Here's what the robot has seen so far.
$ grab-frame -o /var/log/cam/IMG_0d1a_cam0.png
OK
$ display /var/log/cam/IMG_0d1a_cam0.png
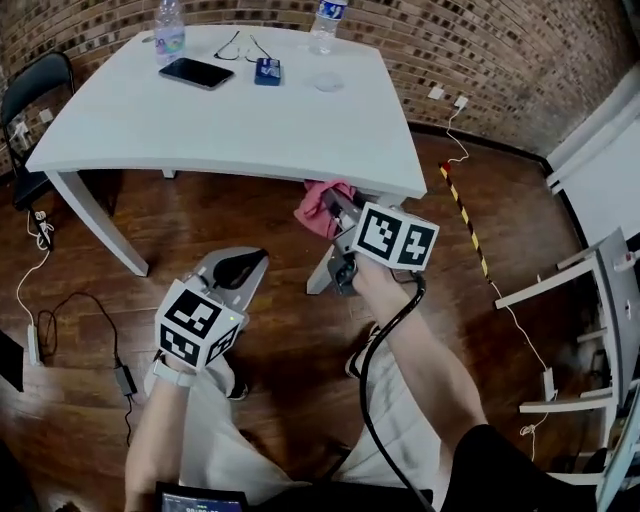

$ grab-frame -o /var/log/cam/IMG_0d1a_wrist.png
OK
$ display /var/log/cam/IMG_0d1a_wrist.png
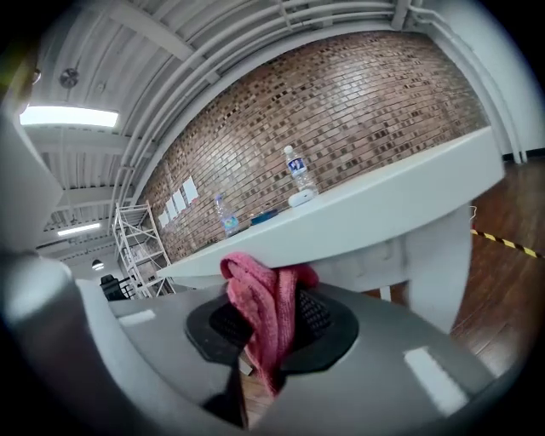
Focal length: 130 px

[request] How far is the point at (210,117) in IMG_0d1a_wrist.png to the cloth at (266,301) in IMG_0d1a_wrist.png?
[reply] about 1.798 m
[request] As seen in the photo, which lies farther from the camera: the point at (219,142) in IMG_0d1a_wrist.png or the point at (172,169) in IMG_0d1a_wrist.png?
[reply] the point at (172,169) in IMG_0d1a_wrist.png
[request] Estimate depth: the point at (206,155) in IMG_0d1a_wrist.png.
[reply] about 1.270 m
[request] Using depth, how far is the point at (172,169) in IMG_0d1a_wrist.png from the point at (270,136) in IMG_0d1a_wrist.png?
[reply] about 1.473 m
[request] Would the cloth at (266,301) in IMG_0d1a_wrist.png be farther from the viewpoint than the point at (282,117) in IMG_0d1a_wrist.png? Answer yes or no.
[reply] no
